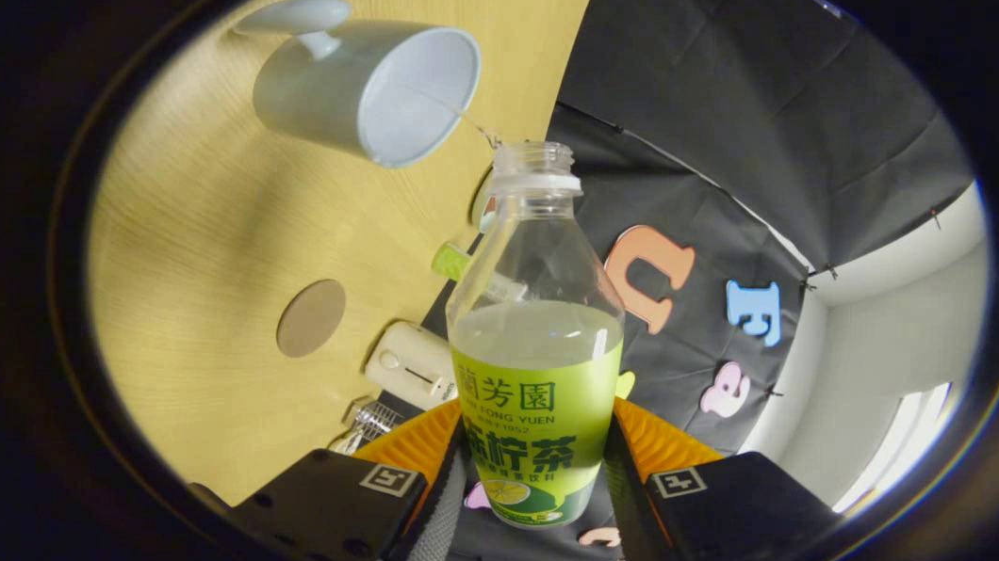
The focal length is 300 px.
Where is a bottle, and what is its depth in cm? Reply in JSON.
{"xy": [535, 337], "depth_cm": 8.7}
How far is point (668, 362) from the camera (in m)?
0.885
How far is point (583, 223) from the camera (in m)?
0.843
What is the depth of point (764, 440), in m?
1.009
